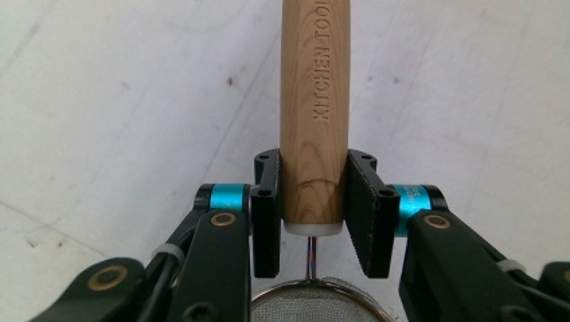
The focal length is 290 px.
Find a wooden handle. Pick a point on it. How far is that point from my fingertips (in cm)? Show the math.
Where the fingertips would meet: pixel (311, 177), depth: about 11.2 cm
Wooden handle: pixel (315, 44), depth: about 9.3 cm
Ahead = object depth - fingertip depth = 9.3 - 11.2 = -1.9 cm
Right of the fingertips: about -0.1 cm
Down from the fingertips: about -4.4 cm
Distance = sqrt(ahead^2 + right^2 + down^2) = sqrt((-1.9)^2 + (-0.1)^2 + (-4.4)^2) = 4.8 cm
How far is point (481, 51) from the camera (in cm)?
16.3
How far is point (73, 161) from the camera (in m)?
0.145
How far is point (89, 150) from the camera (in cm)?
14.7
